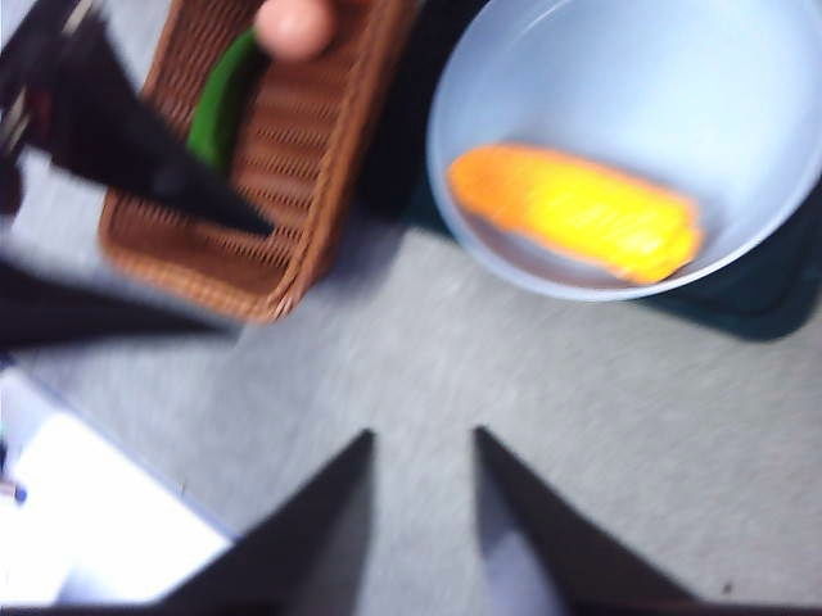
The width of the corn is 2 inches.
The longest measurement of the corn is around 5 inches.
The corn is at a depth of 11 inches.
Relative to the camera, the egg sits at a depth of 15 inches.
